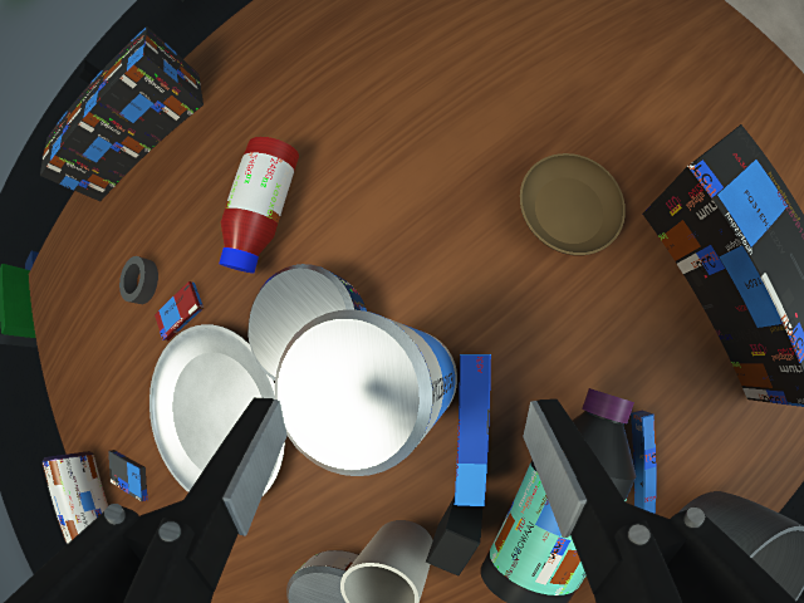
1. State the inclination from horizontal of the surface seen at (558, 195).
0°
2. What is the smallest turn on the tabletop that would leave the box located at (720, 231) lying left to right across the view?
59°
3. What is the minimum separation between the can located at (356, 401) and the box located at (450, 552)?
5.7 cm
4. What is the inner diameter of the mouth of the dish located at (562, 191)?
7.3 cm
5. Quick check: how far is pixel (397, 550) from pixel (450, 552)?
3.5 cm
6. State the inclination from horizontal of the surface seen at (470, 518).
90°
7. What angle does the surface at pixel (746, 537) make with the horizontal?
90°
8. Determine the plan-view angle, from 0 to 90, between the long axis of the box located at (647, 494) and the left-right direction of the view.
82°
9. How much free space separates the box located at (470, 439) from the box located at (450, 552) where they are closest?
1.1 cm
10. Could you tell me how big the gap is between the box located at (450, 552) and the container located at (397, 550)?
0.9 cm
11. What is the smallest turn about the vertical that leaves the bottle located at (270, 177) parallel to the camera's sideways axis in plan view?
77°
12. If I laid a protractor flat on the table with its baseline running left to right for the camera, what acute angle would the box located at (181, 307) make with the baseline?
32°
